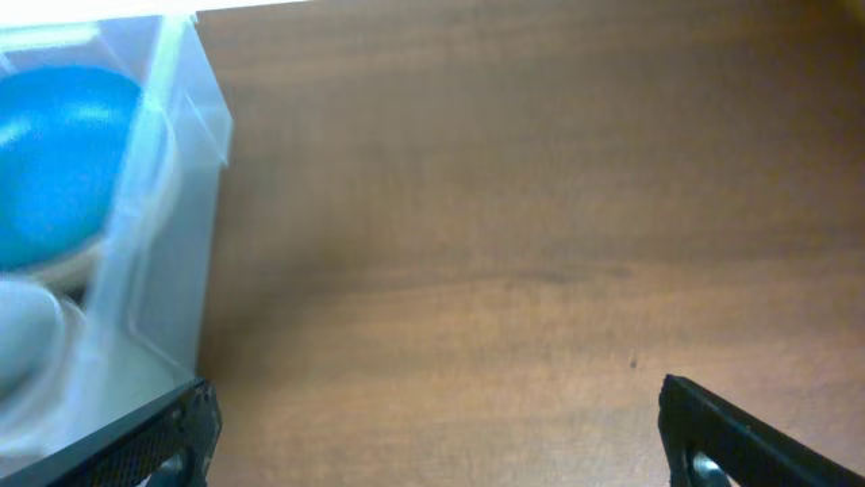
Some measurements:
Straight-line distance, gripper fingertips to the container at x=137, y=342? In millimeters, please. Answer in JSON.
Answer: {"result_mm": 230}
